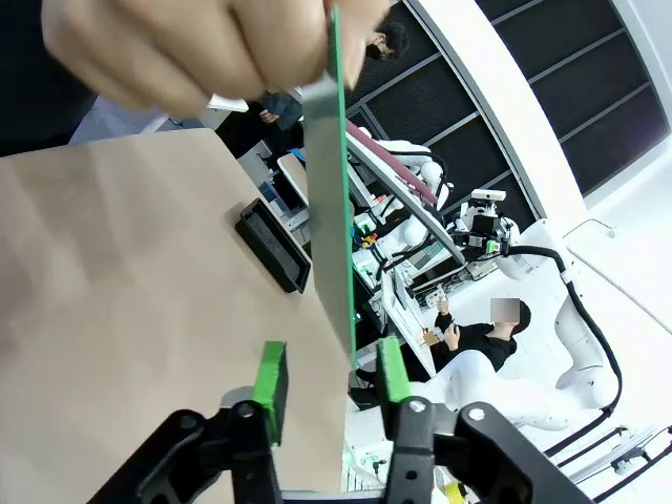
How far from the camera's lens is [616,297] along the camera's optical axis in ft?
9.34

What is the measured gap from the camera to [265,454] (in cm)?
8.7

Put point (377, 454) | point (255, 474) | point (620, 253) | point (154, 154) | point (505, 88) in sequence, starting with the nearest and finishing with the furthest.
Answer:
point (255, 474) < point (154, 154) < point (377, 454) < point (620, 253) < point (505, 88)

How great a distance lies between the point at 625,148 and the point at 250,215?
555.0 cm

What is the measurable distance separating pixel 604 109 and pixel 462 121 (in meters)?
2.09

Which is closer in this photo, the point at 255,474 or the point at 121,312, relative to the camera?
the point at 255,474

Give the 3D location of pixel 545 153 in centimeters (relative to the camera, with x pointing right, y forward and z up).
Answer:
(260.4, 411.3, 128.9)

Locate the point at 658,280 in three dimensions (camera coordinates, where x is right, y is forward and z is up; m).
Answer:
(2.934, 2.555, -0.210)

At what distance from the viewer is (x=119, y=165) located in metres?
0.46

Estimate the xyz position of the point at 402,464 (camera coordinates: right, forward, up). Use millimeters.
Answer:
(17, 85, -52)

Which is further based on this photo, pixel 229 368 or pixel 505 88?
pixel 505 88

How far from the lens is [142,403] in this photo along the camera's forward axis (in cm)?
30.2

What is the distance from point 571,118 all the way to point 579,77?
577 millimetres

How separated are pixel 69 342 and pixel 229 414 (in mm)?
256

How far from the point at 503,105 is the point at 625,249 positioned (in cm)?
216.3

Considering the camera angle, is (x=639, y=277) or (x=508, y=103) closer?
(x=639, y=277)

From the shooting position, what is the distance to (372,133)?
173.04 inches

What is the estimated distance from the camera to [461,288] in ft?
16.06

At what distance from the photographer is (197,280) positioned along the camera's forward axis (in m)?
0.49

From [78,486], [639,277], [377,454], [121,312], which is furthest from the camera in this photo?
[639,277]

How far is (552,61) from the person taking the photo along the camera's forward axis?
12.346ft

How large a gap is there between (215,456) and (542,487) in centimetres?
8.8

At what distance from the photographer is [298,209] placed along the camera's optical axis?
1.95m
